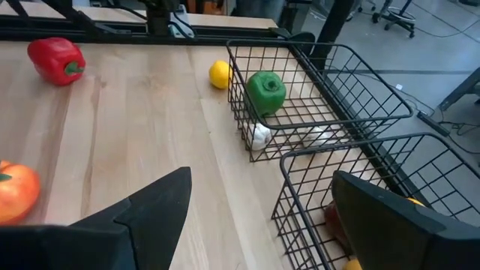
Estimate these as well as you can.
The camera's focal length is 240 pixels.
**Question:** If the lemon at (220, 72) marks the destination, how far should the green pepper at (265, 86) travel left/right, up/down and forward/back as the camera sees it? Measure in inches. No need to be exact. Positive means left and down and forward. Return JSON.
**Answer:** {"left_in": 3, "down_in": -2, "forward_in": 2}

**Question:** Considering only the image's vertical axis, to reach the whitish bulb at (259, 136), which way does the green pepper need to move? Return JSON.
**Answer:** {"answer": "down"}

